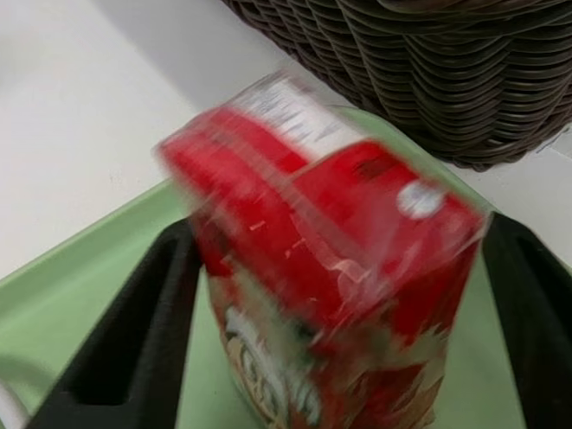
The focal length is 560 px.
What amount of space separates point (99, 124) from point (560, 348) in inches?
8.23

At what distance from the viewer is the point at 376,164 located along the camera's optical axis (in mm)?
85

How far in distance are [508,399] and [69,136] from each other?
198mm

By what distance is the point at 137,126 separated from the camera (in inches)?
9.43

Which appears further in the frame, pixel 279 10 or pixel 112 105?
pixel 112 105

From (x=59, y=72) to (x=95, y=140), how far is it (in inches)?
2.21

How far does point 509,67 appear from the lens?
14.1cm

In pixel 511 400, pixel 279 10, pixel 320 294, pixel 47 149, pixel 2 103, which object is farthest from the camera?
pixel 2 103

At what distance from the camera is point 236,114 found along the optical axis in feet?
0.323

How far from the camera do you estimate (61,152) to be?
0.778 feet

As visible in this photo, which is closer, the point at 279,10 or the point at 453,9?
the point at 453,9

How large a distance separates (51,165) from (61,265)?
0.055 meters

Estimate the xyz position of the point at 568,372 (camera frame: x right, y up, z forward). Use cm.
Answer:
(4.2, -2.4, 8.2)

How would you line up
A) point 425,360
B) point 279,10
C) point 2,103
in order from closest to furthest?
point 425,360 < point 279,10 < point 2,103

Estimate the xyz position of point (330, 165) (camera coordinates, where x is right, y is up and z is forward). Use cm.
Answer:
(0.7, 0.7, 8.6)

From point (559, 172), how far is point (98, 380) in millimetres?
166

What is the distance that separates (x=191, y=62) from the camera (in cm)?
26.0

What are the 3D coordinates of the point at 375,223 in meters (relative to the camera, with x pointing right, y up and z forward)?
(0.013, -0.001, 0.079)

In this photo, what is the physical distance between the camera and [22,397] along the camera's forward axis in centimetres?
16.9

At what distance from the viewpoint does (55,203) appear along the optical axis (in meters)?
0.220

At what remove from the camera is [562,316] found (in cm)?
9.7

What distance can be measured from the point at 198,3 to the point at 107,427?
254 millimetres

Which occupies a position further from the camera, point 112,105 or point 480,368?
point 112,105
